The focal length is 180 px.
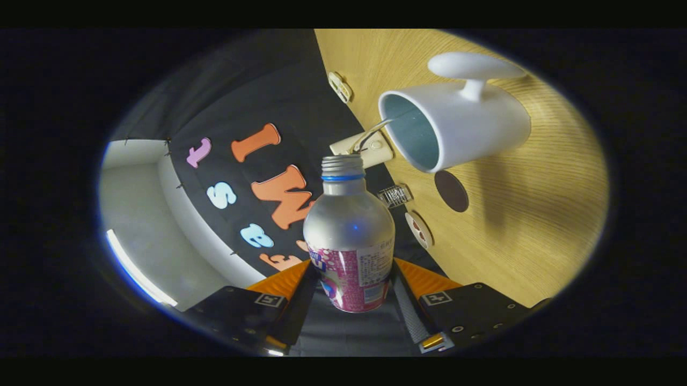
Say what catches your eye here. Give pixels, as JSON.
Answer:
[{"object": "light wooden worktop", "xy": [536, 214]}, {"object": "small dark round coaster", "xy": [451, 191]}]

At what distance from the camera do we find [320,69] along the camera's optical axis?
0.626 m

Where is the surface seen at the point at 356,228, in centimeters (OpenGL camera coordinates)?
(0.5, -1.9, -10.2)

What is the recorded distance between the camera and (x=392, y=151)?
0.516 m

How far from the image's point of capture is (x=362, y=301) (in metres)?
0.120

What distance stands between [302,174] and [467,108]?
0.881 metres

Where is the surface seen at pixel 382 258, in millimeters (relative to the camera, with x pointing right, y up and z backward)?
(24, -46, -112)

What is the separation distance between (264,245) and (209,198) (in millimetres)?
544

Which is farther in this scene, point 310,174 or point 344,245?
point 310,174

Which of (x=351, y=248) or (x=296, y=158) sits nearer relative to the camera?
(x=351, y=248)

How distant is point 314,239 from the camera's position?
4.27 inches

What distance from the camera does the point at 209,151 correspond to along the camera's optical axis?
76.0 cm

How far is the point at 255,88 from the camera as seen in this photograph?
0.631 meters

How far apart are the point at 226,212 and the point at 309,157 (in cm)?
70.8

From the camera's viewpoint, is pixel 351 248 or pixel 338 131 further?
pixel 338 131

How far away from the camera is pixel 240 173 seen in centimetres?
85.2

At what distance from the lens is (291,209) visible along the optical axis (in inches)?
38.95

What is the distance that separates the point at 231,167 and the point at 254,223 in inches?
17.09
